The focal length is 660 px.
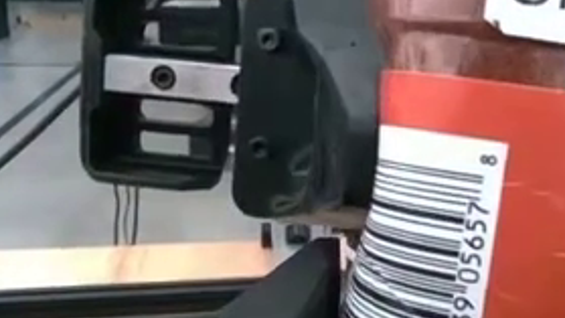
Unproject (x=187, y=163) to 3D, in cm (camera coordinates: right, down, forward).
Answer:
(-2.4, 0.1, 17.8)

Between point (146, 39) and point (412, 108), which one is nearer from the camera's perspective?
point (412, 108)

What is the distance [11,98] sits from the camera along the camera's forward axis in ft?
14.95

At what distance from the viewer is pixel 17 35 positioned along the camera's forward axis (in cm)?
614.5

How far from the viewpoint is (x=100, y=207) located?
293.2cm

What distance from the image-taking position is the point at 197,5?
175 mm

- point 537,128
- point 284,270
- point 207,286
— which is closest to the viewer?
point 537,128

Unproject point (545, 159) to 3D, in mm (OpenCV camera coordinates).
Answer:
(30, 0, 71)

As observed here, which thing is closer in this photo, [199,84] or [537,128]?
[537,128]

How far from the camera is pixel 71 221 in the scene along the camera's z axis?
9.196 feet

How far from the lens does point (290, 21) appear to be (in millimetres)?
142

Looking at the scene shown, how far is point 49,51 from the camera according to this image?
5.70 meters

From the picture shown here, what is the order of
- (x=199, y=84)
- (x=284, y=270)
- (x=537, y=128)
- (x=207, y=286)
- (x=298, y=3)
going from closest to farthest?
1. (x=537, y=128)
2. (x=284, y=270)
3. (x=298, y=3)
4. (x=199, y=84)
5. (x=207, y=286)

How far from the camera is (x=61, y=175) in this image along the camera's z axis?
10.811ft

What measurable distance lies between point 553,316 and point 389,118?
0.03 metres

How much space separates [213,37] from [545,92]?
118mm

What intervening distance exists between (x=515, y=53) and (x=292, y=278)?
0.04 meters

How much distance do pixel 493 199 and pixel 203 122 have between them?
0.380 ft

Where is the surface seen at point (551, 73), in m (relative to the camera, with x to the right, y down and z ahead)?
(0.030, -0.010, 0.070)

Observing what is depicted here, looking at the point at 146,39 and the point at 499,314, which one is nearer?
the point at 499,314

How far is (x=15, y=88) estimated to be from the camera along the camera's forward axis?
485.3cm

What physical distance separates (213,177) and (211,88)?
0.077 ft
